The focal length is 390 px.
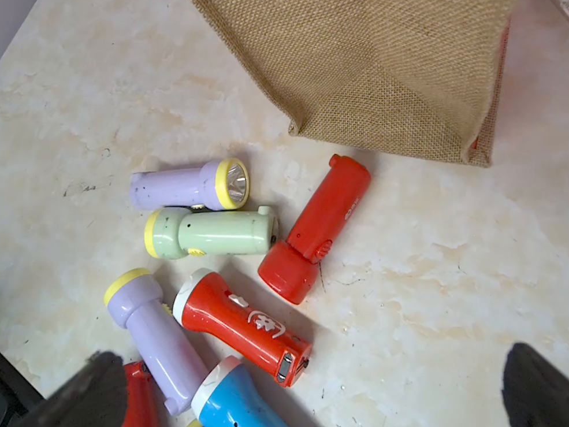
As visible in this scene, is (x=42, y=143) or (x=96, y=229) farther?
(x=42, y=143)

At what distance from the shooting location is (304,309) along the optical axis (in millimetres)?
357

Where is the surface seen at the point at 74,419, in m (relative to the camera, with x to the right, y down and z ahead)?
(-0.041, 0.037, 0.088)

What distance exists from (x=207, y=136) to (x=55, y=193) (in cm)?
20.8

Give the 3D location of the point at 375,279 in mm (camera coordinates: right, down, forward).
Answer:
(79, 50, 339)

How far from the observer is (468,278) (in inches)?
12.29

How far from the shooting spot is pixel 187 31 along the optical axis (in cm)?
47.3

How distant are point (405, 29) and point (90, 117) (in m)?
0.43

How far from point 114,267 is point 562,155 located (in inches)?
17.42

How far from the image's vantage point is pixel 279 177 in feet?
1.28

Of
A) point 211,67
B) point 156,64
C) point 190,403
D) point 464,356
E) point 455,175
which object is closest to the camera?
point 464,356

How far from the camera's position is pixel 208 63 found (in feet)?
1.48

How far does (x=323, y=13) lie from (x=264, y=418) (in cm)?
27.7

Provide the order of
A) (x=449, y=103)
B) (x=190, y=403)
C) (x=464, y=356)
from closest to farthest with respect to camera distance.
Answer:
1. (x=449, y=103)
2. (x=464, y=356)
3. (x=190, y=403)

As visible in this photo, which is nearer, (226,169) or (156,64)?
(226,169)

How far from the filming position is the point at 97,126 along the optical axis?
49.3 centimetres

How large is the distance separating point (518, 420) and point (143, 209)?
1.242 feet

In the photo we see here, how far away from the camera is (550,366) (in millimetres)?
84

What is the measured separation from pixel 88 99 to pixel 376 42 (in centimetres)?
41.2

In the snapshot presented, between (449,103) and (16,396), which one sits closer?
(449,103)

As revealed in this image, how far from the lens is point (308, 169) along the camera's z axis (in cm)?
38.1

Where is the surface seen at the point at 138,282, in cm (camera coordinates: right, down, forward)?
(-13.3, 5.6, 38.3)

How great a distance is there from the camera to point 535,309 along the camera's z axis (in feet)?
0.96
